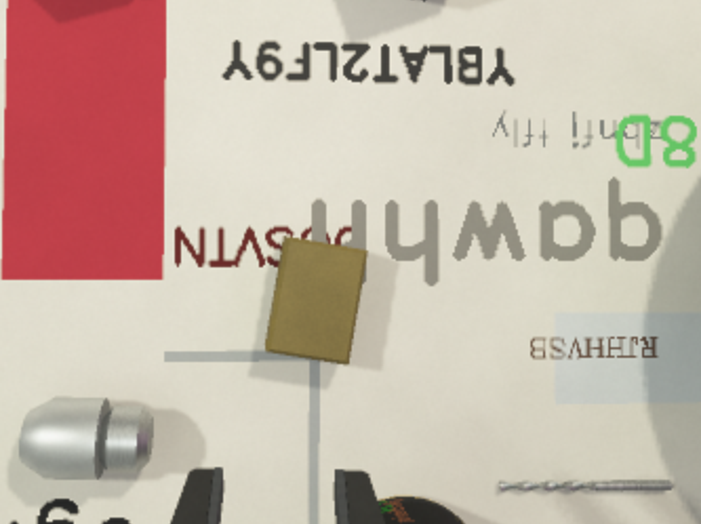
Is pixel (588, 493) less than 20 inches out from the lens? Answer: Yes
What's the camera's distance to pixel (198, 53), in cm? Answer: 20.6 centimeters
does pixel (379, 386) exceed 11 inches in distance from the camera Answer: No
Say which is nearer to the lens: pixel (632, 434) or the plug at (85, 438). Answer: The plug at (85, 438)
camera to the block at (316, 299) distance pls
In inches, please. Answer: 8.0 inches
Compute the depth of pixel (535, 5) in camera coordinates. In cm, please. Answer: 22.4 centimeters
